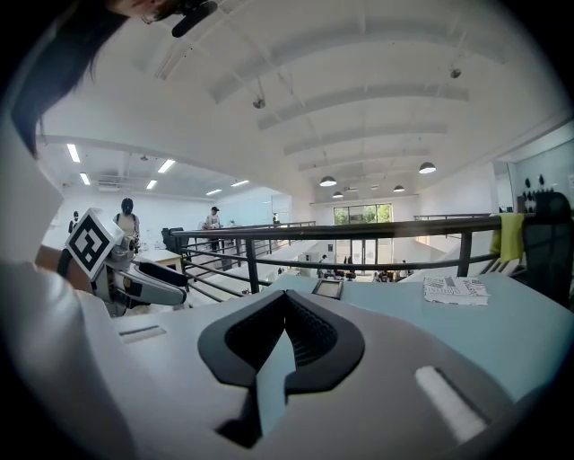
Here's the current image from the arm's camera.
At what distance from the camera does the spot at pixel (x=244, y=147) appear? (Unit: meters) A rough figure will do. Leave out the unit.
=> 3.17
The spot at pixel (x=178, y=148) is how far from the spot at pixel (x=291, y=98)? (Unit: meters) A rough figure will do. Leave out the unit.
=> 2.47
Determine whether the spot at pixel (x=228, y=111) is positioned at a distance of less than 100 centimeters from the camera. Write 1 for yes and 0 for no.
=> 0
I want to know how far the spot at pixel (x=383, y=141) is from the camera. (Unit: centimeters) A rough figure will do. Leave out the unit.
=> 329
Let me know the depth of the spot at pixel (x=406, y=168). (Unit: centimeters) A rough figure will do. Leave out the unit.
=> 419
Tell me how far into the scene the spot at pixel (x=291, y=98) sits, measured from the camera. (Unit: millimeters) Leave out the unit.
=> 2296
